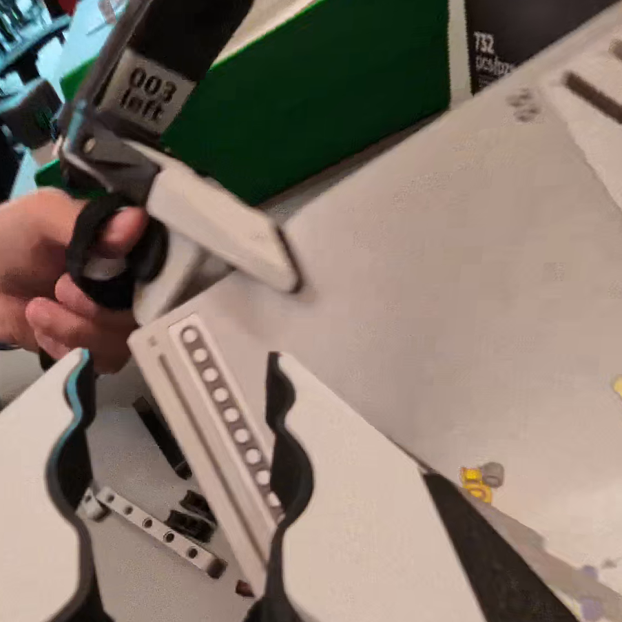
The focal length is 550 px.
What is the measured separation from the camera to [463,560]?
0.079m

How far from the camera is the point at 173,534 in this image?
0.763ft

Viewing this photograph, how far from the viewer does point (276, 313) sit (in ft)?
0.615

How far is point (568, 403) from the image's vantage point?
0.203 m

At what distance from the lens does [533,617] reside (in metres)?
0.071

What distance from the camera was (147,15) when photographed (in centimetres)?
25.8

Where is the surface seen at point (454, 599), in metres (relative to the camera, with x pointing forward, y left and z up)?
(0.072, -0.018, -0.038)

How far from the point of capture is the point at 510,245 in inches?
8.16

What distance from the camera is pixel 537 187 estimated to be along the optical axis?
21.3cm

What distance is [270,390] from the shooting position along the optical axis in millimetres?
125
